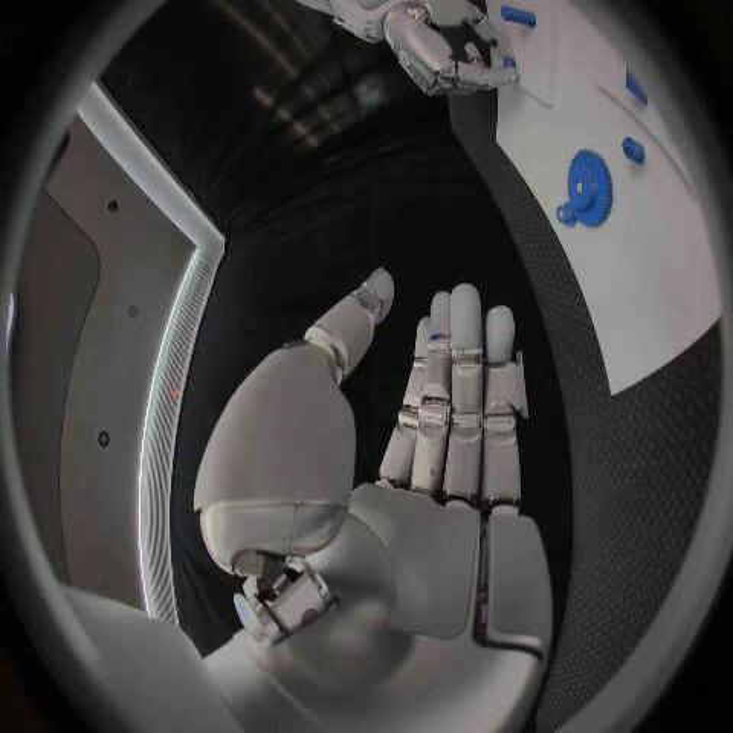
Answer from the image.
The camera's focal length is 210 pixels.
Q1. Need to know the nearer one: point (361, 176) or point (216, 238).
a: point (361, 176)
b: point (216, 238)
A1. a: point (361, 176)

Q2. Need to know the nearer one: point (411, 205) or point (245, 225).
a: point (411, 205)
b: point (245, 225)
A2. a: point (411, 205)

Q3. What is the true 3D distance from point (245, 225) to point (216, 238)?
a: 1.22 metres
b: 0.60 metres
c: 2.48 metres
d: 0.30 metres
A3. d: 0.30 metres

Q4. How far back from the lens is point (206, 216)?
a: 1.22 metres
b: 2.30 metres
A4. a: 1.22 metres

Q5. If you stretched a string from point (240, 240) straight to point (206, 216), how long would it be?
a: 0.63 metres
b: 0.96 metres
c: 1.46 metres
d: 0.41 metres
A5. d: 0.41 metres

